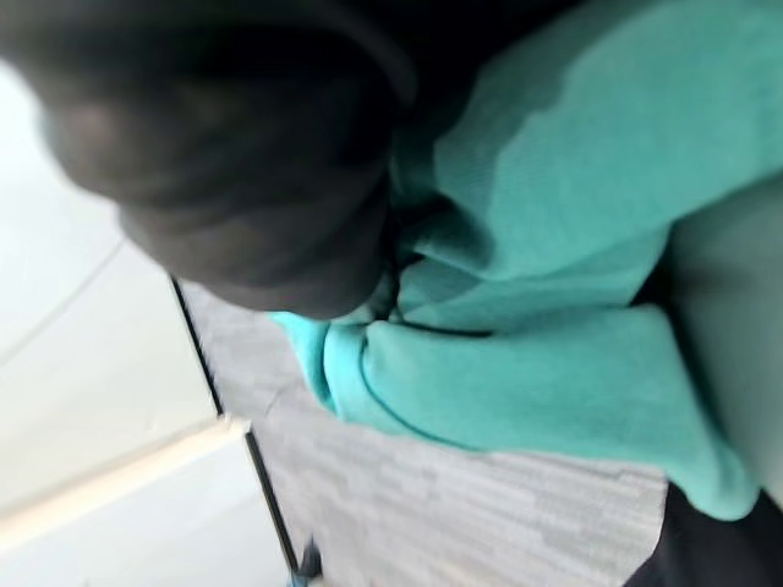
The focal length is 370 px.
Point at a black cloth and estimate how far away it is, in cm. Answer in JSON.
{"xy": [740, 561], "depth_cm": 15.7}
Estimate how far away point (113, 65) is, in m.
0.05
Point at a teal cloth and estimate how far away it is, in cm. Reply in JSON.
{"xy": [634, 113], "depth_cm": 5.8}
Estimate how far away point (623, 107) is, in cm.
5.9
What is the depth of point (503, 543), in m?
0.96
